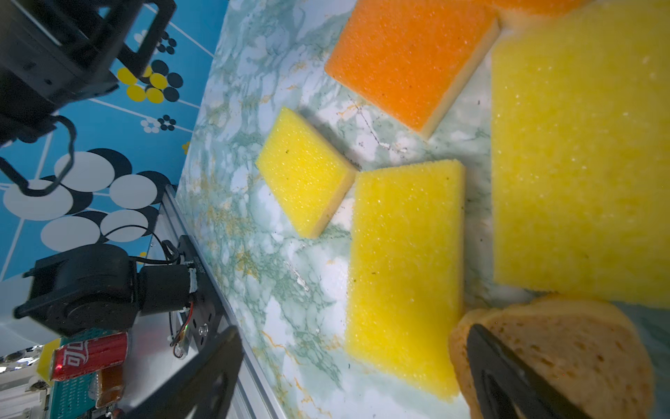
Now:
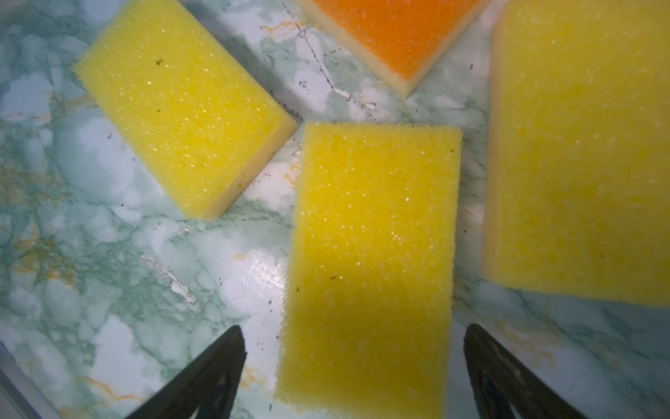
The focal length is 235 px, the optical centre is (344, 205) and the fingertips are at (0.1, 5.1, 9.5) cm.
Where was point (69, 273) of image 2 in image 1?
[255, 271]
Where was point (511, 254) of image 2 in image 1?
[509, 258]
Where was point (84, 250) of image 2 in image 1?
[261, 258]
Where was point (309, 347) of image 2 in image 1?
[362, 320]
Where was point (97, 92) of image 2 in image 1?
[263, 172]
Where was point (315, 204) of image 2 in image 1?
[362, 225]
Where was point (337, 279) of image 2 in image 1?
[376, 274]
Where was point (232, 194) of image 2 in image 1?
[323, 221]
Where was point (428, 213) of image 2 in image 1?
[433, 227]
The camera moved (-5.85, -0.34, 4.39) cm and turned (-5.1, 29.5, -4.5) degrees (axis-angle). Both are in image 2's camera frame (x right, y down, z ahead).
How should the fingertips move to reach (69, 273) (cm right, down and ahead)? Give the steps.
In image 1: (255, 271)
Lens distortion: small, but non-square pixels can throw off triangulation
Estimated depth ≈ 15.2 cm
Right of the camera ≈ -17.9 cm
Down from the camera ≈ 4.1 cm
From the fingertips = (right, down, depth) - fingertips = (-17.9, 4.1, 15.2) - (0.1, 5.1, 9.5) = (-18.0, -1.0, 5.7) cm
Between the fingers? no
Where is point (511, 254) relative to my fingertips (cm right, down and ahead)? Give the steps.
In image 1: (509, 258)
Lens distortion: small
Corrected for the turn = (509, 258) rotated by (5.1, -29.5, 4.5) degrees = (363, 235)
Disparity in x = 363 - 511 = -148 px
Pixels from centre = 363 - 344 = 19 px
Depth = (focal length × move right - pixels from centre × move ahead) / disparity = (235 × (-5.85) - 19 × 4.39) / (-148) = (-1374.75 - 83.41) / (-148) = -1458.16 / (-148) = 9.9 cm
Right of the camera ≈ 7.0 cm
Down from the camera ≈ 1.9 cm
From the fingertips = (right, down, depth) - fingertips = (7.0, 1.9, 9.9) - (0.1, 5.1, 9.5) = (6.9, -3.2, 0.4) cm
Between the fingers? no
